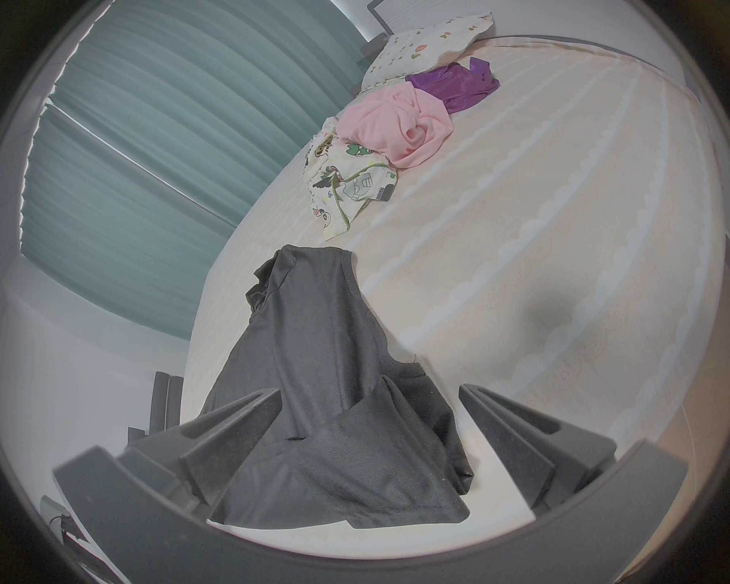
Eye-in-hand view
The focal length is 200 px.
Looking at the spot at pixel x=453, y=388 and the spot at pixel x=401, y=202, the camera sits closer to the spot at pixel x=453, y=388.
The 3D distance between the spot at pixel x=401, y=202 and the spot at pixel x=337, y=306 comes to 0.16 meters.
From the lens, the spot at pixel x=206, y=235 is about 1.33 meters away.
